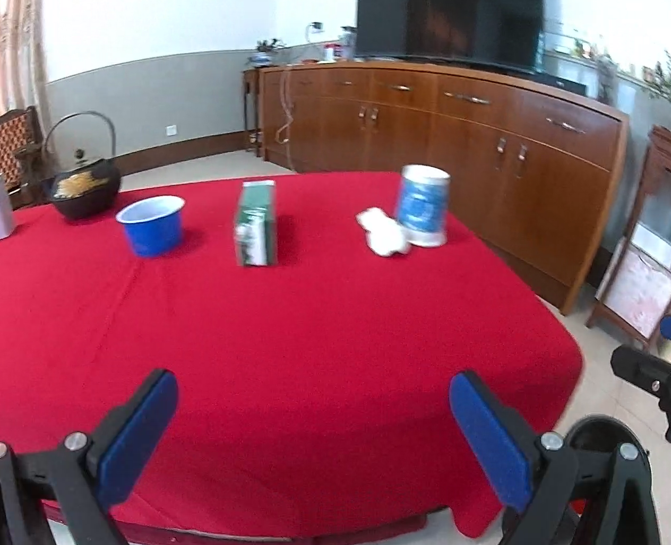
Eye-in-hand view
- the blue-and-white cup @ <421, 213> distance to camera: 370 millimetres
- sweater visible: no
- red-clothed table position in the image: <267, 342>
